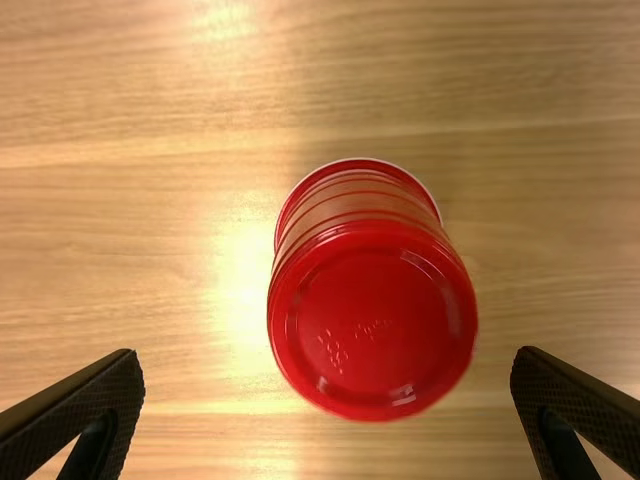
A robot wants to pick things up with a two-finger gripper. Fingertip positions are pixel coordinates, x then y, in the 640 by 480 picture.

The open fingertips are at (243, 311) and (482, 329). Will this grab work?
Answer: Yes

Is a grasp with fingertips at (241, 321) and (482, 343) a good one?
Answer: Yes

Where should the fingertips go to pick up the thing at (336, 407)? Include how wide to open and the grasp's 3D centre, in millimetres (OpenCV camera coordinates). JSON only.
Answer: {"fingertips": [[249, 303], [480, 253]], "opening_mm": 85, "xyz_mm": [14, 15, 140]}

